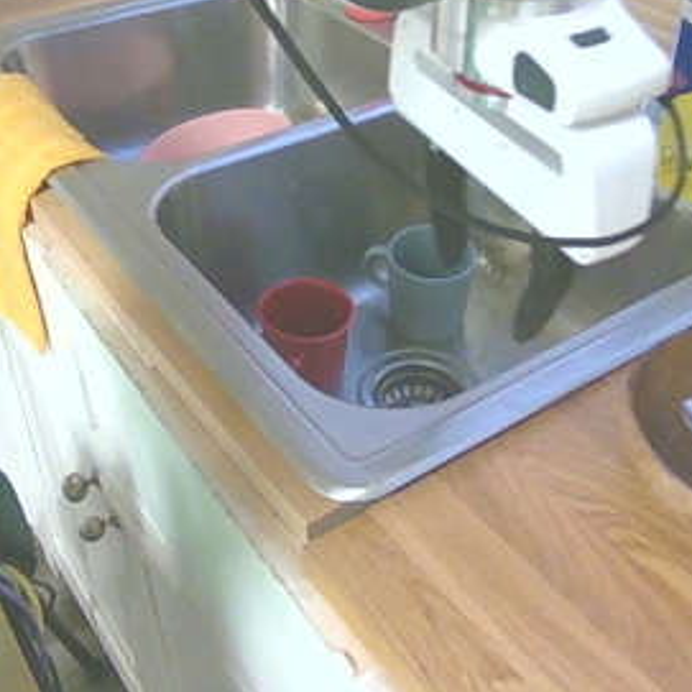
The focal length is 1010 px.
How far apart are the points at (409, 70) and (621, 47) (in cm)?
16.2
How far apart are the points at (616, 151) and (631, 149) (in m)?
0.009
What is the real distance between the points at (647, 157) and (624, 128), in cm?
1.9
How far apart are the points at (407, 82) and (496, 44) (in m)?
0.136
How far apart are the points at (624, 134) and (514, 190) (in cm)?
8.3
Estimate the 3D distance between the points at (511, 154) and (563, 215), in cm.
4.7
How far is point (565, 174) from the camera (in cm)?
49.5
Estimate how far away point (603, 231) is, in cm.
48.4
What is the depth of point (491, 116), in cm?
54.2
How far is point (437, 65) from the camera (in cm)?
57.5
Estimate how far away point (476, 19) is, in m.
0.480
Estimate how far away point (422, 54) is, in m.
0.587
